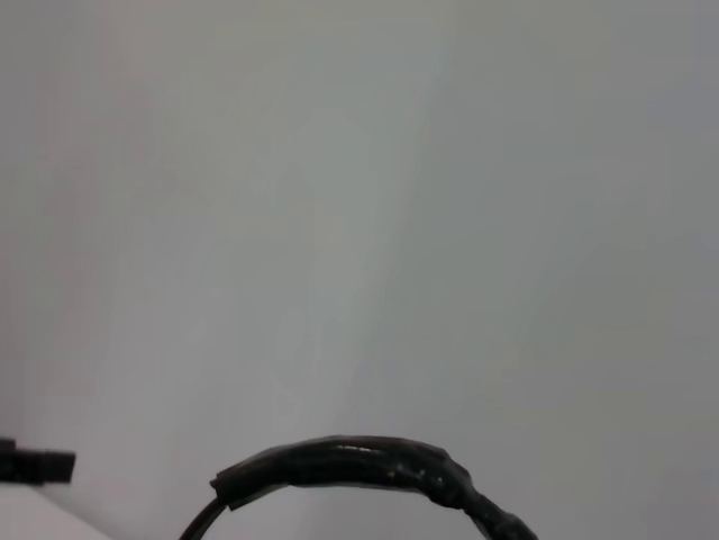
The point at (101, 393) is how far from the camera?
62.6 cm

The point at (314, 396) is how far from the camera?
50.2 cm

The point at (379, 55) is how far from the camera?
50.0 cm

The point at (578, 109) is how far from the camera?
41.8 cm

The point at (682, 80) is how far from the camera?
38.6 cm

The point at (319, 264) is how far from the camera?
51.6 cm

